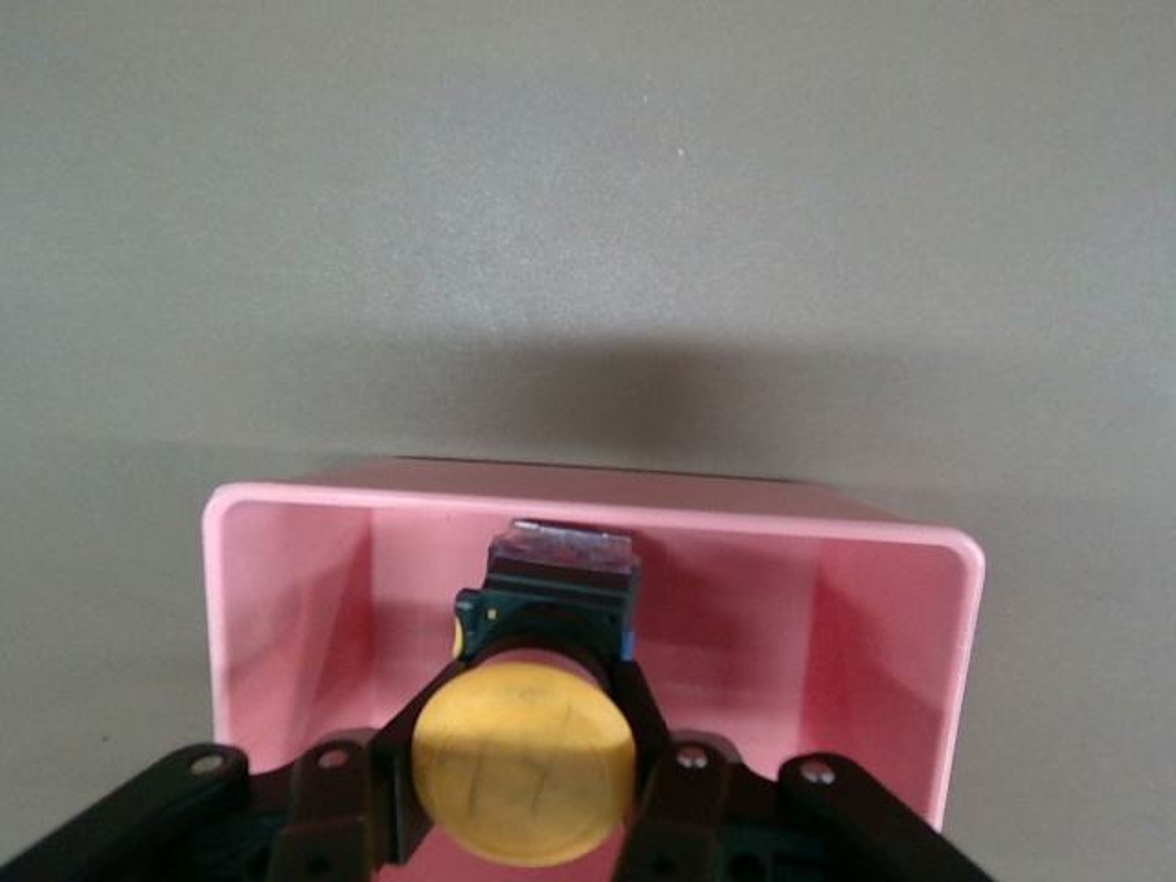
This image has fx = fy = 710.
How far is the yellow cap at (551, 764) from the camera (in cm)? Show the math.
Physical span ≈ 3.6 cm
Opposite edges: (414, 764), (633, 764)
Span in pixels = 633 − 414 = 219 px
Depth = focal length × physical span / span in pixels = 710 × 3.6 / 219 = 11.7 cm
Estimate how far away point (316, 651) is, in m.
0.171
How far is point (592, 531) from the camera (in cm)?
18.4
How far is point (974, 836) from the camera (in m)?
0.216
